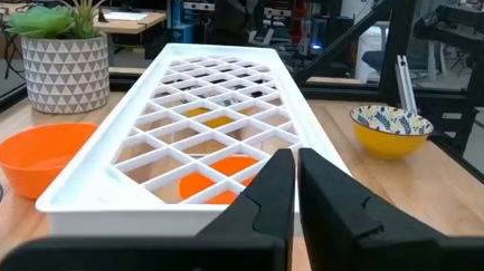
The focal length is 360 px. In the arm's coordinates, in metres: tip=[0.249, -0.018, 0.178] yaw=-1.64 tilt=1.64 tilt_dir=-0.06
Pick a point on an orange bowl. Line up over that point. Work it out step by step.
Orange bowl: pixel (34, 155)
Spot straight below the gripper: below the picture
Gap right in the picture ≈ -0.276 m
Gap up in the picture ≈ 0.295 m
Picture right, in the arm's axes = (cos(yaw), sin(yaw)) = (cos(-1.64), sin(-1.64)) = (-0.069, -0.998)
Picture up, in the arm's axes = (-sin(yaw), cos(yaw)) = (0.998, -0.069)
Move = gap right × picture right + gap up × picture up = -0.276 × (-0.069, -0.998) + 0.295 × (0.998, -0.069) = (0.313, 0.255) m
New position = tip + move = (0.249, -0.018) + (0.313, 0.255) = (0.562, 0.237) m
Length of the move = √(0.313² + 0.255²) = 0.404 m
Lined up already (within 0.02 m)? 0.404 ≥ 0.02, so no
